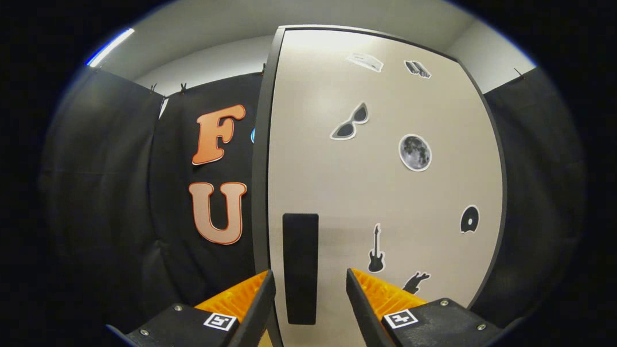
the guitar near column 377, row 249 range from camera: 14.6 centimetres.
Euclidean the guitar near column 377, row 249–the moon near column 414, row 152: 11.1 centimetres.
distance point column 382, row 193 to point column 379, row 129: 6.9 centimetres.
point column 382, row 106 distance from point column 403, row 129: 3.4 centimetres.
